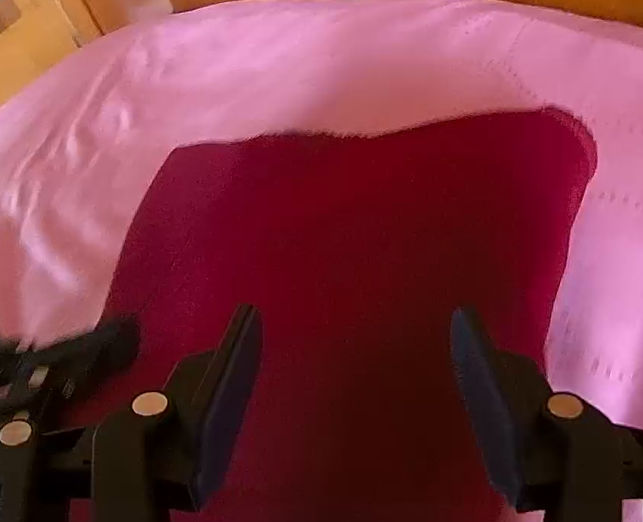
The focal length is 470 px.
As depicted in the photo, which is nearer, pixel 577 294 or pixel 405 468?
pixel 405 468

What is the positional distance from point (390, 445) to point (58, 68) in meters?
0.80

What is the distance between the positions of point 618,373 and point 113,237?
350mm

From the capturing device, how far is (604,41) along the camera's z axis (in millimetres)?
281

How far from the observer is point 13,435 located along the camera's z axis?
7.2 centimetres

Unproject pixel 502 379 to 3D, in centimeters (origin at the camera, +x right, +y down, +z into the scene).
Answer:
(3.6, 2.5, 9.0)

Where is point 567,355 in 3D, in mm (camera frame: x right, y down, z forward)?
(104, 43, 183)

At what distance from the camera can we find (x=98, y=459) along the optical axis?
6.8 cm

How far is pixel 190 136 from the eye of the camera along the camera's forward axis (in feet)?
1.33

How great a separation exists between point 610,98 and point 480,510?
0.833 ft

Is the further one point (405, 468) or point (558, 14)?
point (558, 14)

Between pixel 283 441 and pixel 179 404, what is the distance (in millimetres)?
108

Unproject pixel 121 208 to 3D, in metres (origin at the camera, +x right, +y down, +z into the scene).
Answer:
(-0.169, -0.041, 0.376)

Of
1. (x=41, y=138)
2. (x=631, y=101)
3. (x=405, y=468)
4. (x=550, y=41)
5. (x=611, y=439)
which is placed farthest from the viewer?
(x=41, y=138)

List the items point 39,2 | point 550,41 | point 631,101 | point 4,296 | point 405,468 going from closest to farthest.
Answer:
1. point 405,468
2. point 631,101
3. point 550,41
4. point 4,296
5. point 39,2

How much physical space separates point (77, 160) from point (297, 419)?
423mm

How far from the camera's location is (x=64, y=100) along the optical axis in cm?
58.4

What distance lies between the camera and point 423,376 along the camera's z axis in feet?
0.60

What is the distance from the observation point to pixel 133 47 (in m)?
0.60

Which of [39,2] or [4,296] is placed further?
[39,2]

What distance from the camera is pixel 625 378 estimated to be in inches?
6.53

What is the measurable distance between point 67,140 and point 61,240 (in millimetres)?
201

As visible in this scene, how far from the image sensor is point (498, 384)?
0.09 metres
